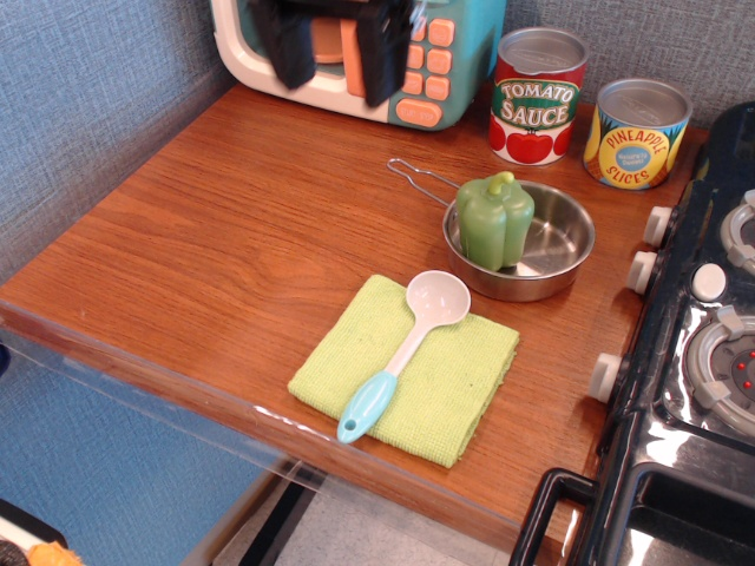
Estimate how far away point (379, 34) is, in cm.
31.8
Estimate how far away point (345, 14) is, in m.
0.33
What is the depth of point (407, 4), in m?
0.32
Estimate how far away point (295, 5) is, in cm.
34.8
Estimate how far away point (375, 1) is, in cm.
31.5
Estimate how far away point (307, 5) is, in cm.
34.4
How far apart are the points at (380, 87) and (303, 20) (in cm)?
6.5
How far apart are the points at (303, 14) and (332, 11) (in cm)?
1.8
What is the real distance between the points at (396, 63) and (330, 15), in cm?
3.8
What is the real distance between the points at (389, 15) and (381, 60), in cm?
2.0
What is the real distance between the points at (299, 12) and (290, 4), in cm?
0.6
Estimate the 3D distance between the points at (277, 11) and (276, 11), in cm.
0.1
